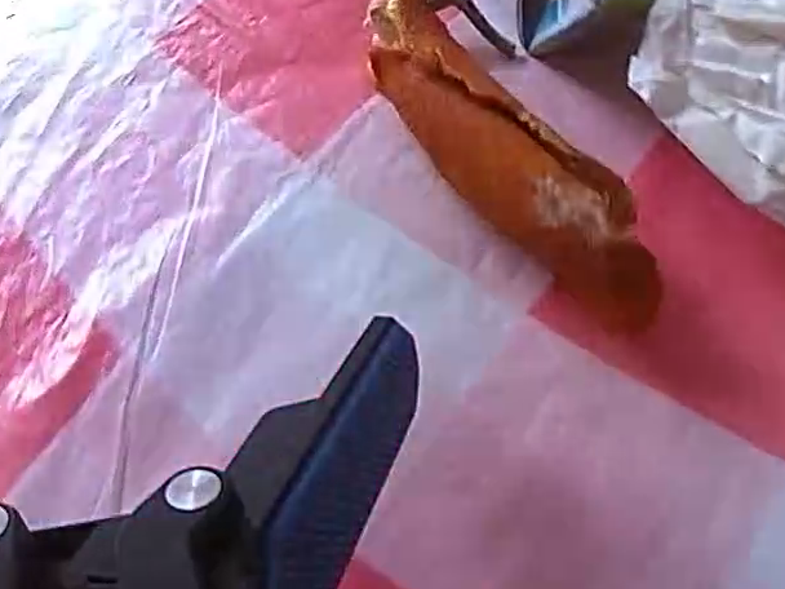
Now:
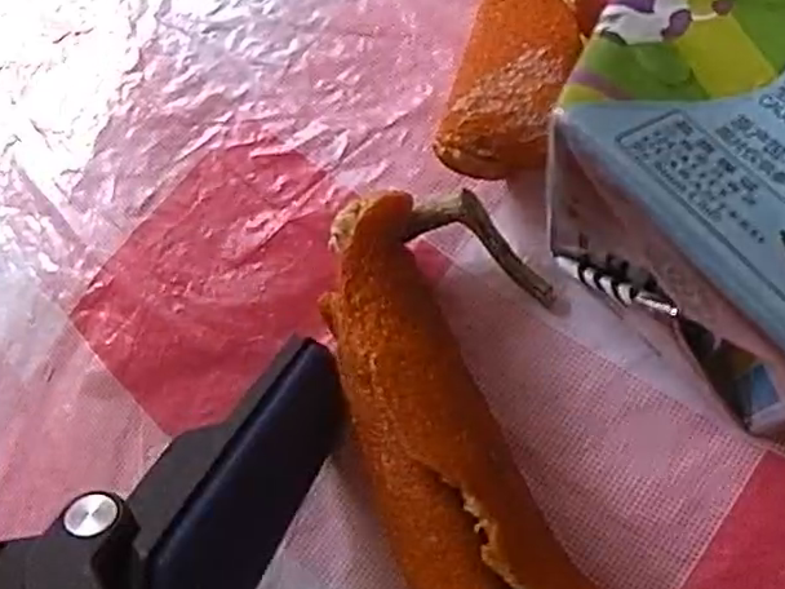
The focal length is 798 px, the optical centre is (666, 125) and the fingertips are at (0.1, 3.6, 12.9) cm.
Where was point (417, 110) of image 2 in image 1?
out of view
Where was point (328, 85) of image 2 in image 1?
out of view
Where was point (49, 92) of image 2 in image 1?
out of view
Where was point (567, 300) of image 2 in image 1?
[520, 54]
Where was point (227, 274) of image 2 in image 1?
[293, 12]
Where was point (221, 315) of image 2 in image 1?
[288, 36]
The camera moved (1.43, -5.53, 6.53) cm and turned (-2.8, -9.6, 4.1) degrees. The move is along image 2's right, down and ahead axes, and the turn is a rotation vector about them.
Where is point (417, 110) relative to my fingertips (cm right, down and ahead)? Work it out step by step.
Match in image 1: out of view, so can't triangulate
Depth: about 13.6 cm
Right of the camera: about -4.4 cm
Down from the camera: about -0.3 cm
Offset = (right, down, depth) - fingertips = (-4.4, -0.3, 13.6) - (0.1, 3.6, 12.9) = (-4.5, -3.9, 0.7) cm
Would the fingertips close on that exact spot? no
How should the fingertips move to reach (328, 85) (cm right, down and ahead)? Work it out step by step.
Match in image 1: out of view, so can't triangulate
Depth: about 14.0 cm
Right of the camera: about -6.3 cm
Down from the camera: about -0.7 cm
Offset = (right, down, depth) - fingertips = (-6.3, -0.7, 14.0) - (0.1, 3.6, 12.9) = (-6.4, -4.3, 1.1) cm
Would the fingertips close on that exact spot? no
